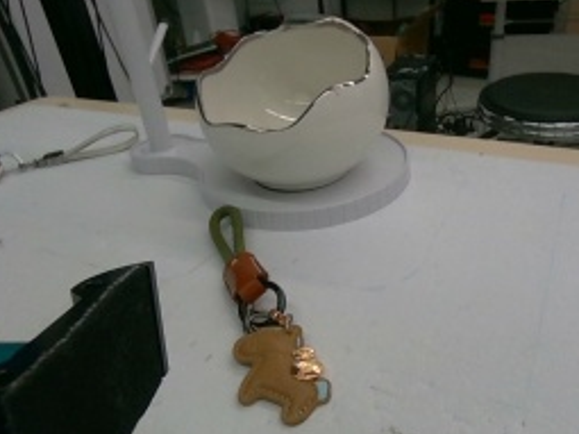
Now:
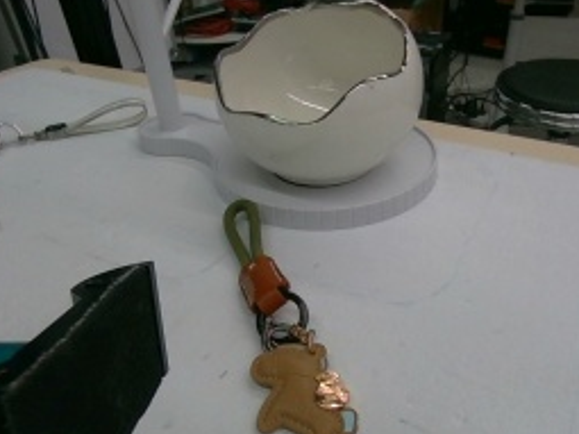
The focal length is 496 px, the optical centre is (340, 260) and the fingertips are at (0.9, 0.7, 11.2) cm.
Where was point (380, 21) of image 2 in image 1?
[345, 36]
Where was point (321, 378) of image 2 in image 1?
[297, 353]
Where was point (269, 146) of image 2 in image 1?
[247, 154]
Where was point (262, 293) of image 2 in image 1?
[243, 283]
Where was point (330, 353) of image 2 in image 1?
[306, 333]
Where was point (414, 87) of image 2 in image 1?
[380, 95]
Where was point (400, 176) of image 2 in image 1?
[373, 177]
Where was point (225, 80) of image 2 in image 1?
[206, 98]
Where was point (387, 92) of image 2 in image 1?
[353, 98]
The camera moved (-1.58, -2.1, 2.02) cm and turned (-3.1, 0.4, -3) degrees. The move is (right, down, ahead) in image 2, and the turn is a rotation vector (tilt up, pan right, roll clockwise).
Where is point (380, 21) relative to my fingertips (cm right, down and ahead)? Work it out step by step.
Same point in image 1: (345, 36)
Lens distortion: small
With the camera's turn undone = (345, 36) rotated by (3.1, -0.4, 3) degrees = (354, 3)
Shift in x = 354 − 380 = -26 px
Pixels from centre = 354 − 340 = 14 px
Depth = (focal length × move right − pixels from centre × move ahead) / shift = (496 × (-1.58) − 14 × 2.02) / (-26) = (-783.68 − 28.28) / (-26) = -811.96 / (-26) = 31.2 cm
Right of the camera = (x − centre x) × depth / focal length = (380 − 340) × 31.2 / 496 = 2.5 cm
Down from the camera = (y − centre y) × depth / focal length = (21 − 260) × 31.2 / 496 = -15.0 cm
From the fingertips = (right, down, depth) − fingertips = (2.5, -15.0, 31.2) − (0.9, 0.7, 11.2) = (1.6, -15.7, 20.0) cm
Is that point where the fingertips would close? no
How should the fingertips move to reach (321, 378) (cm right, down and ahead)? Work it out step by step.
Same point in image 1: (297, 353)
Lens distortion: small
With the camera's turn undone = (297, 353) rotated by (3.1, -0.4, 3) degrees = (290, 323)
Shift in y = 323 − 378 = -55 px
Pixels from centre = 323 − 260 = 63 px
Depth = (focal length × move down − pixels from centre × move ahead) / shift = (496 × (-2.1) − 63 × 2.02) / (-55) = (-1041.6 − 127.26) / (-55) = -1168.86 / (-55) = 21.3 cm
Right of the camera = (x − centre x) × depth / focal length = (321 − 340) × 21.3 / 496 = -0.8 cm
Down from the camera = (y − centre y) × depth / focal length = (378 − 260) × 21.3 / 496 = 5.1 cm
From the fingertips = (right, down, depth) − fingertips = (-0.8, 5.1, 21.3) − (0.9, 0.7, 11.2) = (-1.7, 4.4, 10.1) cm
Is that point where the fingertips would close? no
